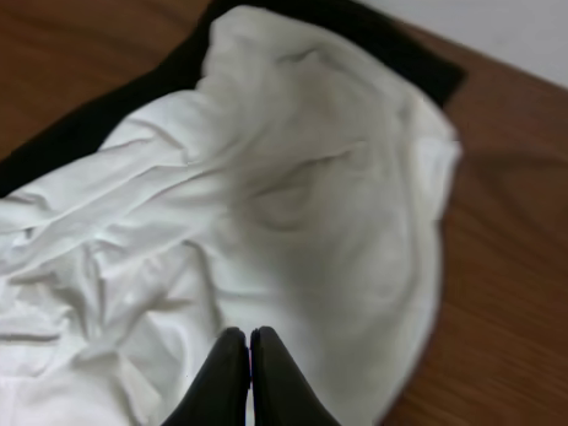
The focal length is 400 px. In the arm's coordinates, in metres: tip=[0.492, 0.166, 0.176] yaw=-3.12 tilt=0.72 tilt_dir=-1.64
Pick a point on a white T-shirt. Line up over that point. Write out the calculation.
White T-shirt: pixel (244, 215)
Where the gripper would land: (224, 323)
Gap right in the image: about 0.011 m
Gap up in the image: about 0.070 m
Image right, in the arm's axes = (cos(yaw), sin(yaw)) = (cos(-3.12), sin(-3.12)) = (-1.000, -0.022)
Image up, in the arm's axes = (-sin(yaw), cos(yaw)) = (0.022, -1.000)
Move = gap right * image right + gap up * image up = 0.011 * (-1.000, -0.022) + 0.070 * (0.022, -1.000) = (-0.009, -0.070) m
Target = tip + move = (0.492, 0.166) + (-0.009, -0.070) = (0.483, 0.096) m
Length of the move = sqrt((-0.009)^2 + (-0.070)^2) = 0.071 m
Lined up before the move (within 0.02 m)? 0.071 >= 0.02, so no
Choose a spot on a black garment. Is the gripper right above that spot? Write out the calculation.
Black garment: pixel (70, 139)
Where the gripper would land: (224, 323)
Gap right in the image: about -0.117 m
Gap up in the image: about 0.128 m
Image right, in the arm's axes = (cos(yaw), sin(yaw)) = (cos(-3.12), sin(-3.12)) = (-1.000, -0.022)
Image up, in the arm's axes = (-sin(yaw), cos(yaw)) = (0.022, -1.000)
Move = gap right * image right + gap up * image up = -0.117 * (-1.000, -0.022) + 0.128 * (0.022, -1.000) = (0.120, -0.125) m
Target = tip + move = (0.492, 0.166) + (0.120, -0.125) = (0.612, 0.041) m
Length of the move = sqrt(0.120^2 + (-0.125)^2) = 0.173 m
Lined up (within 0.02 m)? 0.173 >= 0.02, so no
